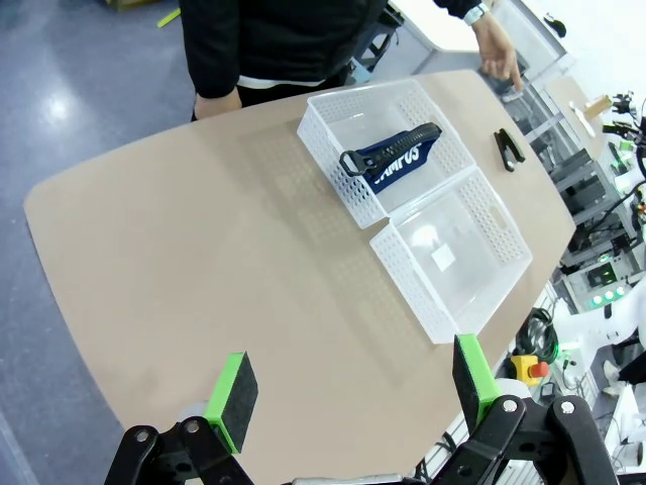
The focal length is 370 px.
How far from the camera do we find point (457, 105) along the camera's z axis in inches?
33.61

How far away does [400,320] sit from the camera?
0.538m

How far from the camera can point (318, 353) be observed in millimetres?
462

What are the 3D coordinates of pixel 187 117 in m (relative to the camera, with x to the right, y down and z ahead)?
(-0.643, -0.609, 1.553)

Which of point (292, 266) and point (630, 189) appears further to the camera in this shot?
point (630, 189)

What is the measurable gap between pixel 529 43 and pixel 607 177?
94.48 inches

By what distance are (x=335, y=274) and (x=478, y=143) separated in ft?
1.859

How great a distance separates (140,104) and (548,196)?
168.5 centimetres

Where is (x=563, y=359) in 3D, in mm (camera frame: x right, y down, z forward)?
(675, 313, 850)

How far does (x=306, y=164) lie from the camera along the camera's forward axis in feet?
1.843

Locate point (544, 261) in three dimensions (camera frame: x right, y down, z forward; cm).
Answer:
(54.1, 3.1, 79.2)

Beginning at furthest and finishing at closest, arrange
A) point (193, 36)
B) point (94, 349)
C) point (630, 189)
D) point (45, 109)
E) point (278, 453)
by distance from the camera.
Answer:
point (630, 189), point (45, 109), point (193, 36), point (278, 453), point (94, 349)

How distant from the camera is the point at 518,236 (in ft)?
2.115

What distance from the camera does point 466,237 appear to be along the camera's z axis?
2.206 ft

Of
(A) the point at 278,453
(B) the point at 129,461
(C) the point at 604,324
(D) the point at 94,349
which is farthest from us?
(C) the point at 604,324

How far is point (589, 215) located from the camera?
2.001m

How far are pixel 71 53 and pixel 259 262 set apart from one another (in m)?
1.836

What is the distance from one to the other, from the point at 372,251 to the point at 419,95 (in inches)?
13.61

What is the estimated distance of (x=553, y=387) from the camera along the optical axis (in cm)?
80.6

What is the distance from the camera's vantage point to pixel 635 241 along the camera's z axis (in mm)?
1783

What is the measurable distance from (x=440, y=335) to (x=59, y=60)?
2042mm

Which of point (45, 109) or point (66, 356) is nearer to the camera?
point (66, 356)

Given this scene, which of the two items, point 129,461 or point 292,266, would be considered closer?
point 129,461
